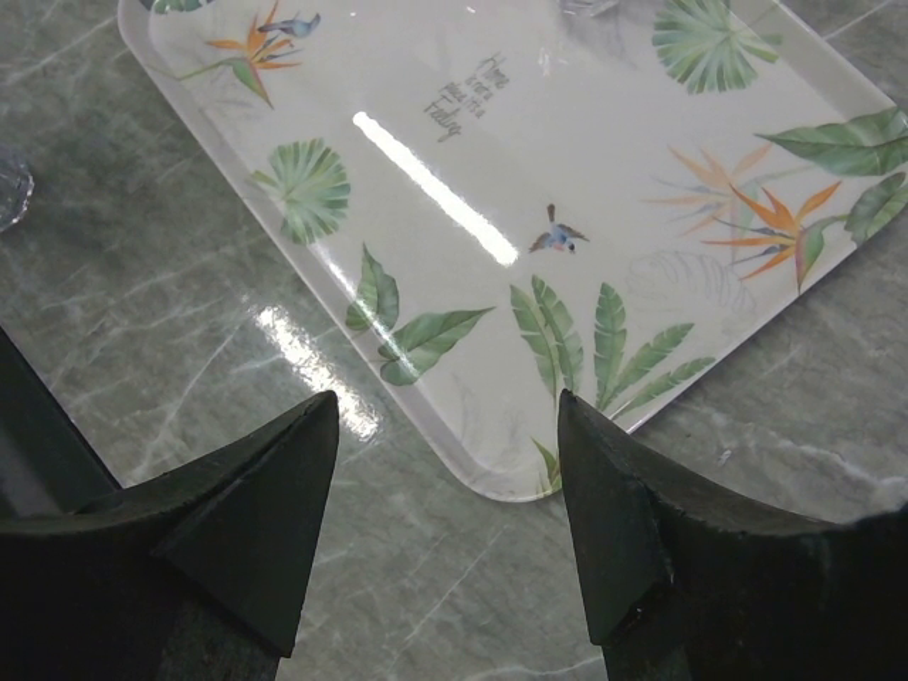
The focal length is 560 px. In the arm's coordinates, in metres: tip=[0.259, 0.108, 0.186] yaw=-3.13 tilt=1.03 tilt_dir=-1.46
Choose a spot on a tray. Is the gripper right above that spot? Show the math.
Tray: pixel (534, 199)
Spot straight below the gripper: (507, 413)
Offset right in the image ≈ 0.017 m
Offset up in the image ≈ 0.125 m
Image right, in the arm's axes = (cos(yaw), sin(yaw)) = (cos(-3.13), sin(-3.13)) = (-1.000, -0.012)
Image up, in the arm's axes = (-sin(yaw), cos(yaw)) = (0.012, -1.000)
Move = offset right × image right + offset up × image up = 0.017 × (-1.000, -0.012) + 0.125 × (0.012, -1.000) = (-0.016, -0.125) m
Goal = tip + move = (0.259, 0.108) + (-0.016, -0.125) = (0.243, -0.017) m
Length of the move = √((-0.016)² + (-0.125)²) = 0.126 m
Lined up (within 0.02 m)? 0.126 ≥ 0.02, so no
